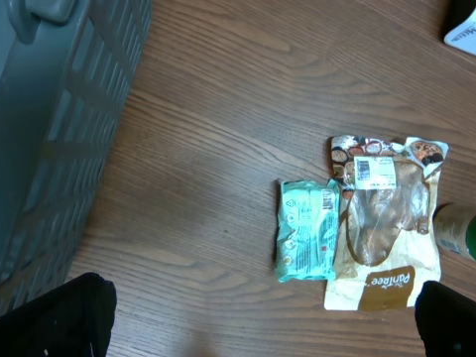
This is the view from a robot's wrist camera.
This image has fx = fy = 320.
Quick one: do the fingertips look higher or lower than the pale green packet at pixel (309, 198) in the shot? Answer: Lower.
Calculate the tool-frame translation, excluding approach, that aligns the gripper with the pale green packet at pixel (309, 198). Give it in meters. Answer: Right 0.054 meters and down 0.116 meters.
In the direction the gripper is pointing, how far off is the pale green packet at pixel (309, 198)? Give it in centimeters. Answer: 26.2 centimeters.
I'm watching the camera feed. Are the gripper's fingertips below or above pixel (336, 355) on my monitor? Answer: Above.
